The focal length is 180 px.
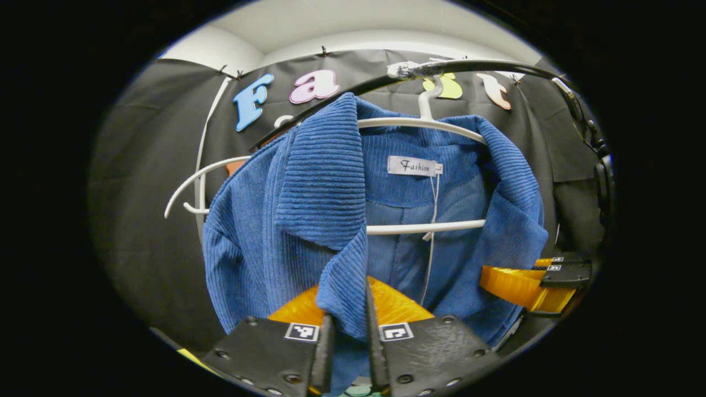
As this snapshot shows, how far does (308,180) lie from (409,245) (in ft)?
0.32

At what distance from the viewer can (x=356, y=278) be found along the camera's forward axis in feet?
0.33

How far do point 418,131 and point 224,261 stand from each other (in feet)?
0.65

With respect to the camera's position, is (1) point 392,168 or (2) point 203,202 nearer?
(1) point 392,168

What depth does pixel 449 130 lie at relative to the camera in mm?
114

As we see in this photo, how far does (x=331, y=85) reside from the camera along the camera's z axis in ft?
1.83

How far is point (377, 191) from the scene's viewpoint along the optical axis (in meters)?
0.13

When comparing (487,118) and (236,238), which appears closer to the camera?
(236,238)

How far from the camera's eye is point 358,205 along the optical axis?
0.337 ft

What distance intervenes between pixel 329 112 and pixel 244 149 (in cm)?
69.1

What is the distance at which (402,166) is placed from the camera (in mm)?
127

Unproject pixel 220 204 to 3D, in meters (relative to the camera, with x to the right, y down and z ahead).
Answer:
(-0.102, 0.001, 0.108)

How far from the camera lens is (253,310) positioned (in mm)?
111

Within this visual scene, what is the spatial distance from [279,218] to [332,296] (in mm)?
60

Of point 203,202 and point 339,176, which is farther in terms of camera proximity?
point 203,202

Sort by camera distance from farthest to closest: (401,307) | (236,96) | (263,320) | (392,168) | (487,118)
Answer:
(236,96) > (487,118) > (392,168) > (401,307) > (263,320)

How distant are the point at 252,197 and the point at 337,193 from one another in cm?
6.5

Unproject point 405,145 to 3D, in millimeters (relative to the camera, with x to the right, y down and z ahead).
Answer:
(41, -51, 125)

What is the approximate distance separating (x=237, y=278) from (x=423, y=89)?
2.602ft

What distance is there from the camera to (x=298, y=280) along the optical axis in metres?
0.10

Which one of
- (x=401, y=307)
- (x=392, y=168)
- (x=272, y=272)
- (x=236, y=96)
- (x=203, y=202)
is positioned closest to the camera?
(x=401, y=307)

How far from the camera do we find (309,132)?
0.10 metres

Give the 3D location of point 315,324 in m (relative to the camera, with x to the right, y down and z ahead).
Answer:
(-0.018, 0.067, 0.066)
